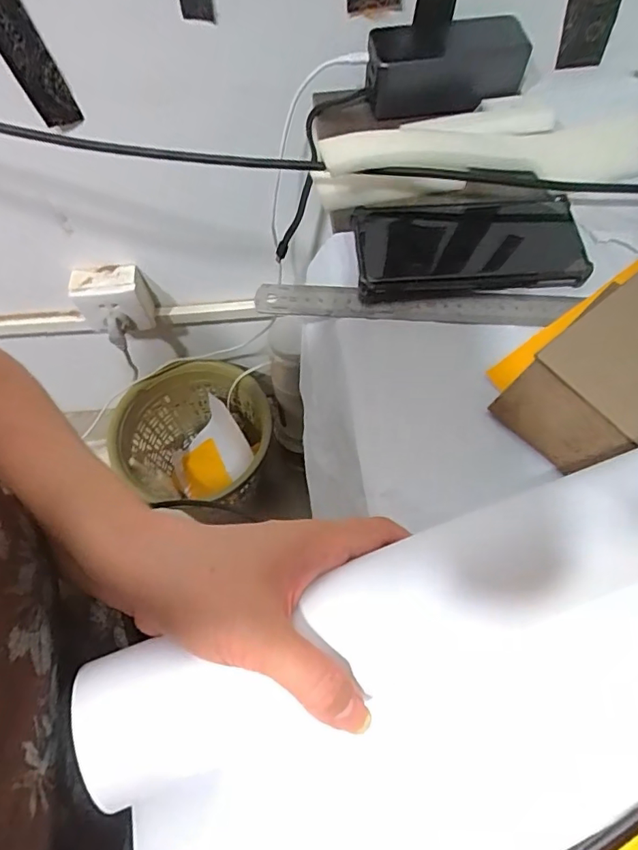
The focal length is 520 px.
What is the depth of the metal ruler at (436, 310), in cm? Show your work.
Endpoints: (253, 300), (566, 312)
Actual size ≈ 22.5 cm
Apparent size = √((566 - 253)² + (312 - 300)²) = 313 px
Distance from the camera = focal length · actual size / apparent size = 520 · 22.5 / 313 = 37.4 cm
